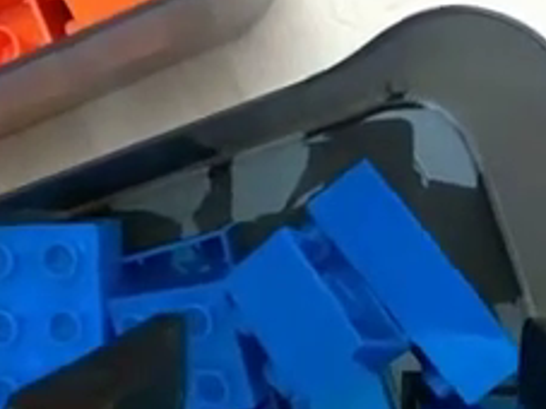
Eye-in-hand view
1. Measure the blue block at (359, 210) for me, longest side.
2.5 inches.
2. Could you tell me the width of the blue block at (359, 210)?
0.7 inches.
3. Quick one: depth of the blue block at (359, 210)?
7.7 inches.
4. Estimate the distance that separates the blue brick at (42, 265) and the blue block at (359, 210).
3.1 inches.
